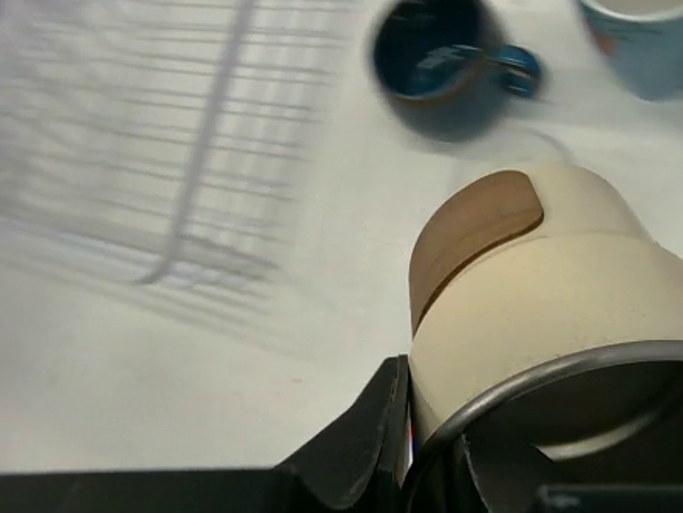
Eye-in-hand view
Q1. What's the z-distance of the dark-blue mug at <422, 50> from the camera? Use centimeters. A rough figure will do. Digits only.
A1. 38

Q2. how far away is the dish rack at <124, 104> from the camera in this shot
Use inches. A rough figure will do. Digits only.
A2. 21

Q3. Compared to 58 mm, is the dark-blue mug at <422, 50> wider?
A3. yes

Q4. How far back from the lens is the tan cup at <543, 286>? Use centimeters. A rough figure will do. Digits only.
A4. 10

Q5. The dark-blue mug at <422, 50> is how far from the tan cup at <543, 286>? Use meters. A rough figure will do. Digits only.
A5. 0.32

